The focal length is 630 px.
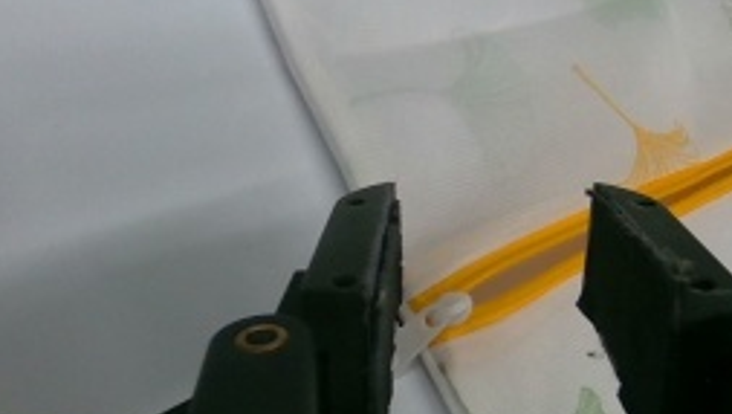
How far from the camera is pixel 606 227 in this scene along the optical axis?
95 mm

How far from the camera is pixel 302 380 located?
0.07 meters

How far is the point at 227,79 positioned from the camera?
0.17 m

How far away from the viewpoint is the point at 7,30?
0.495ft

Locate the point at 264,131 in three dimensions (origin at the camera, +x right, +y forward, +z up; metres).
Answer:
(-0.025, 0.164, 0.019)

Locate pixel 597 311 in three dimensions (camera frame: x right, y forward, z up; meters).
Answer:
(0.038, 0.099, -0.017)

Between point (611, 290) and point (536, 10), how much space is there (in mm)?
150

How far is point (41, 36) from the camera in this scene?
0.15 m

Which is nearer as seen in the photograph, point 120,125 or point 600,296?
point 600,296

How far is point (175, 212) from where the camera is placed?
0.15 metres

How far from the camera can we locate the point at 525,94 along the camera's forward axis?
19.8 cm

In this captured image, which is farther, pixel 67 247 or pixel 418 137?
pixel 418 137

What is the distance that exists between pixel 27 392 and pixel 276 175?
0.225 ft

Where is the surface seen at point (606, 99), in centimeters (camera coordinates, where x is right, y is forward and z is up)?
(8.4, 21.1, 3.7)

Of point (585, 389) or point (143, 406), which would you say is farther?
point (585, 389)

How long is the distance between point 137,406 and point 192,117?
0.07 metres

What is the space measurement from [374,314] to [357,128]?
0.324 feet

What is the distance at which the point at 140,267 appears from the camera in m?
0.14

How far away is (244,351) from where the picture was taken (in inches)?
2.77

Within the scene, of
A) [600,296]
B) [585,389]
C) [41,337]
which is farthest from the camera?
[585,389]

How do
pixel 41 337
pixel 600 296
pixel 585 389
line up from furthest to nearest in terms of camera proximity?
pixel 585 389 > pixel 41 337 > pixel 600 296
